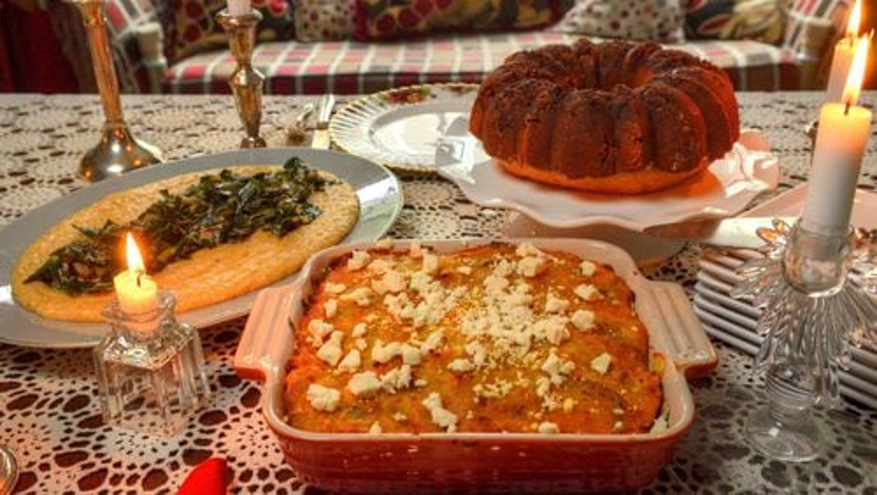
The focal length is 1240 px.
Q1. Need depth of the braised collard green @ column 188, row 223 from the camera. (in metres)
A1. about 1.129 m

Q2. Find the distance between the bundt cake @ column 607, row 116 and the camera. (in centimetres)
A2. about 103.8 cm

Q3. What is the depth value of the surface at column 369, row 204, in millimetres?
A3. about 1186 mm

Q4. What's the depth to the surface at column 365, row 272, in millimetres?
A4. about 952 mm

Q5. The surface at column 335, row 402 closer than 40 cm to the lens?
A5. no

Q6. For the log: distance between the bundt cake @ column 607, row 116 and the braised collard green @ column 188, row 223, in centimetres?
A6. about 39.1 cm

